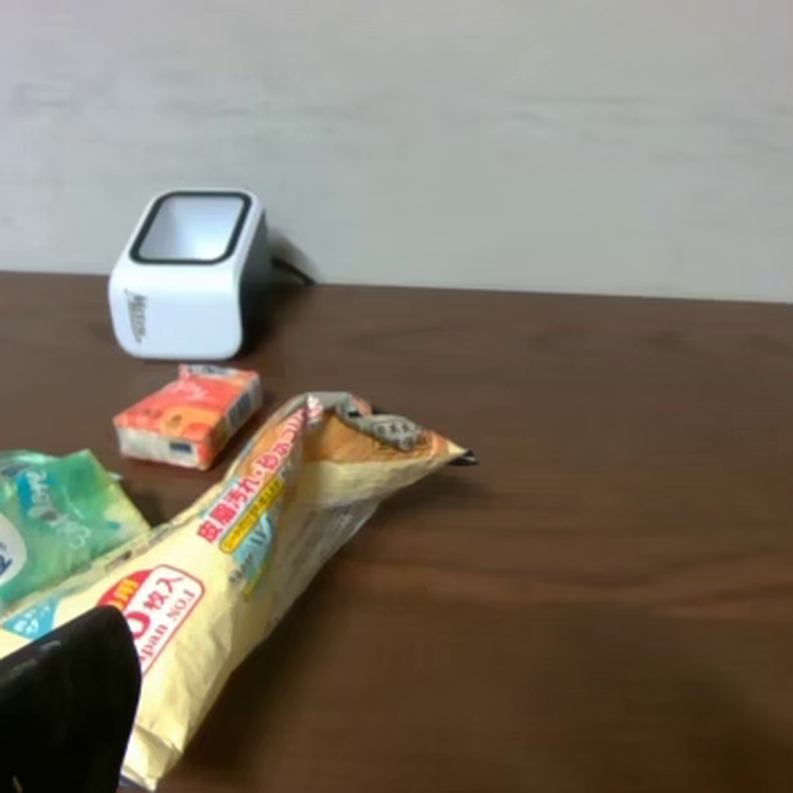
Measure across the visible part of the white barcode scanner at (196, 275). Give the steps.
Physical span ≈ 10.3 cm
Opposite edges: (110, 275), (267, 275)
Apparent span = 267 - 110 = 157 px
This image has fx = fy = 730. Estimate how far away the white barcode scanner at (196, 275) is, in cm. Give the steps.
Distance from the camera = focal length × physical span / apparent span = 730 × 10.3 / 157 = 47.9 cm
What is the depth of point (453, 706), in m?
0.27
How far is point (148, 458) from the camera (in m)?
0.40
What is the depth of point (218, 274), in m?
0.47
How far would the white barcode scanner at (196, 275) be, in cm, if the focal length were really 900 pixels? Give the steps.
Distance from the camera = focal length × physical span / apparent span = 900 × 10.3 / 157 = 59.0 cm
